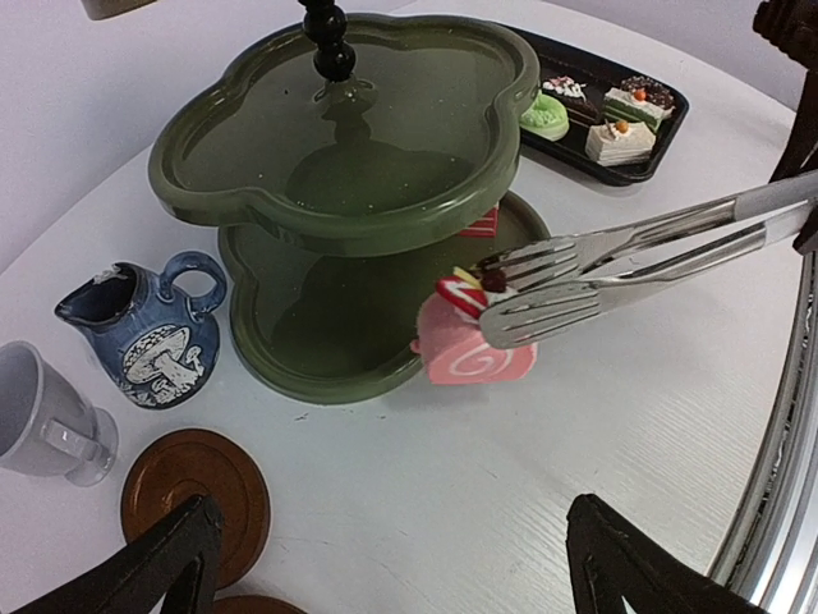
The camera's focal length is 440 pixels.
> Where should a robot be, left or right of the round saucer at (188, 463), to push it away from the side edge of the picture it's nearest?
Left.
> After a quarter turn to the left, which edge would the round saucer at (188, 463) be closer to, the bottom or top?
Bottom.
